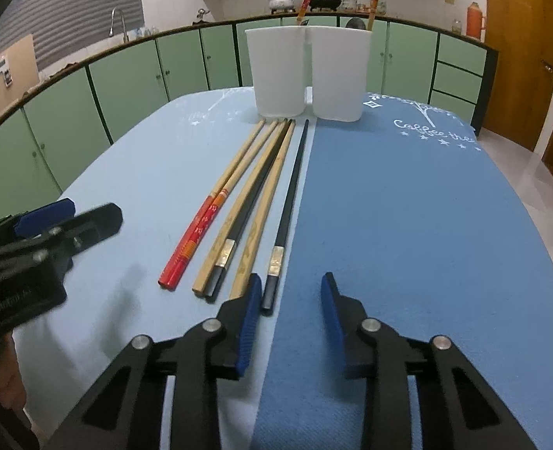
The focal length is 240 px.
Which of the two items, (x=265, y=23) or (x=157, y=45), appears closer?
(x=157, y=45)

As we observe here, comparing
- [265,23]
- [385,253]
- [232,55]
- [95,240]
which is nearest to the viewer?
[95,240]

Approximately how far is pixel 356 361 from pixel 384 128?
10.90 inches

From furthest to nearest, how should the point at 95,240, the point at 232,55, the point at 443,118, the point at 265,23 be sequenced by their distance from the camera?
the point at 232,55
the point at 265,23
the point at 443,118
the point at 95,240

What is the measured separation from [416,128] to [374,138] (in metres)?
0.09

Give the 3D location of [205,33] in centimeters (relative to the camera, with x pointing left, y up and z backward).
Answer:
(58.7, 148.1, -136.3)

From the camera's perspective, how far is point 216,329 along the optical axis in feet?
0.25

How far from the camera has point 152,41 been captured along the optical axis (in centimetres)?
102.1

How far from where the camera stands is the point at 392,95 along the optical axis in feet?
4.78

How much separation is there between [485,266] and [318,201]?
5.38 inches

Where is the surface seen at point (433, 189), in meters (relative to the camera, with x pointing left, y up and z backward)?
(-0.138, 0.032, -0.176)

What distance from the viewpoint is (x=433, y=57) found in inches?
42.06

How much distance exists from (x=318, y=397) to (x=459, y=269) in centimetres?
11.7

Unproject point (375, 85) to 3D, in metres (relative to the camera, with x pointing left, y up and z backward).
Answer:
(-0.729, 1.050, -1.466)

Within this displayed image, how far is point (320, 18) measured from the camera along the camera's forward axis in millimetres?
1259

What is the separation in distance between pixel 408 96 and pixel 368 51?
64.88 inches

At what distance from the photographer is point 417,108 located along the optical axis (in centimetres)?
31.6

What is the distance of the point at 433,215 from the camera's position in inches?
6.12

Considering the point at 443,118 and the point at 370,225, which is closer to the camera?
the point at 370,225

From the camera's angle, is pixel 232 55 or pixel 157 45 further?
pixel 232 55

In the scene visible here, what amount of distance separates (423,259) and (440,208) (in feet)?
0.20

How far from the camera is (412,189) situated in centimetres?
17.7

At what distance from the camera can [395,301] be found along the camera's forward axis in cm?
11.5
